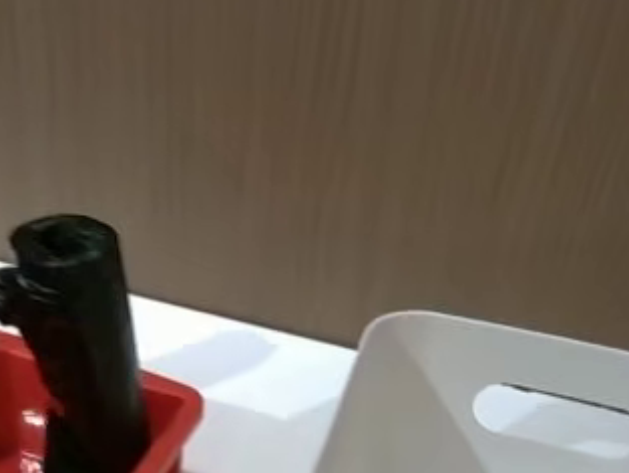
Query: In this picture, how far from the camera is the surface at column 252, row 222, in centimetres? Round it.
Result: About 55 centimetres.
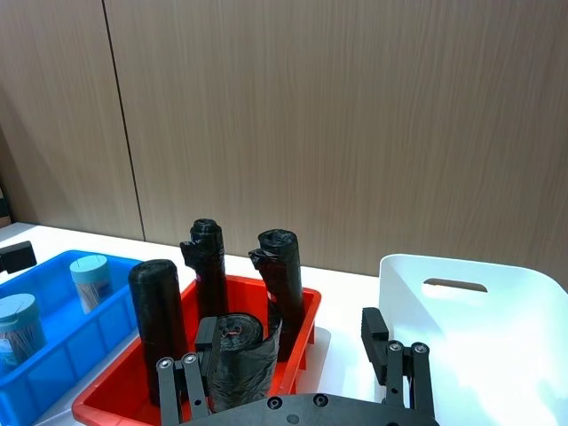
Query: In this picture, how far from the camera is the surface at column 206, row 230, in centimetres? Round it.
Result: About 44 centimetres.
